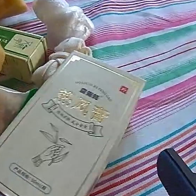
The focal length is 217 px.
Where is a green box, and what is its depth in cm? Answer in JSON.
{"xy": [20, 48], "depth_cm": 17.2}
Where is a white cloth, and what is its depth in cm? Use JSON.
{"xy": [63, 16], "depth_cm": 19.6}
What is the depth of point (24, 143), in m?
0.105
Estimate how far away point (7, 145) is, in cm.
10.5
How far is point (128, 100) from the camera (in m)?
0.117
